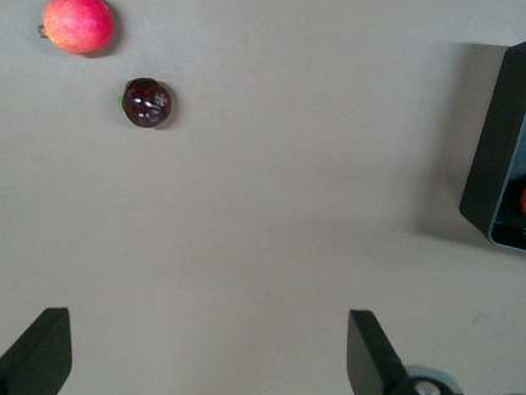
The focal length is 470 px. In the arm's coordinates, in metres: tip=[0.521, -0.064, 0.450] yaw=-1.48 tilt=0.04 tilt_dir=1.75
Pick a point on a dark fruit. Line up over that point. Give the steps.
Dark fruit: at (146, 102)
Spot straight below the gripper: (246, 171)
Error right in the picture ≈ -0.115 m
Error up in the picture ≈ 0.091 m
Picture right, in the arm's axes = (cos(yaw), sin(yaw)) = (cos(-1.48), sin(-1.48)) = (0.091, -0.996)
Picture up, in the arm's axes = (-sin(yaw), cos(yaw)) = (0.996, 0.091)
Move = error right × picture right + error up × picture up = -0.115 × (0.091, -0.996) + 0.091 × (0.996, 0.091) = (0.080, 0.123) m
Goal = tip + move = (0.521, -0.064) + (0.080, 0.123) = (0.601, 0.059) m
Length of the move = √(0.080² + 0.123²) = 0.147 m
Already lined up (within 0.02 m)? 0.147 ≥ 0.02, so no
